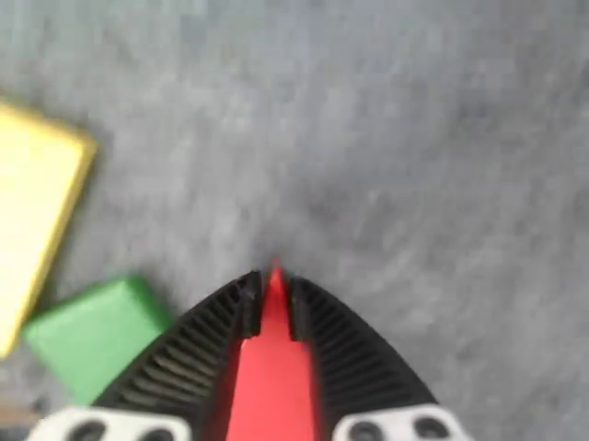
<question>What distance separates the spot at [558, 334] from the camera (cm)? A rough figure will do. Format: JSON</question>
<answer>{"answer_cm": 13}</answer>
<question>What distance separates the spot at [429, 30] from the camera (cm)? A rough figure will do. Format: JSON</question>
<answer>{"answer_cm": 10}</answer>
<question>What distance separates the spot at [216, 235] from the camera (cm)? A rough figure will do. Format: JSON</question>
<answer>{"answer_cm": 12}</answer>
<question>What distance separates the spot at [378, 277] from the camera (cm)? A rough figure will do. Format: JSON</question>
<answer>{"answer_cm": 12}</answer>
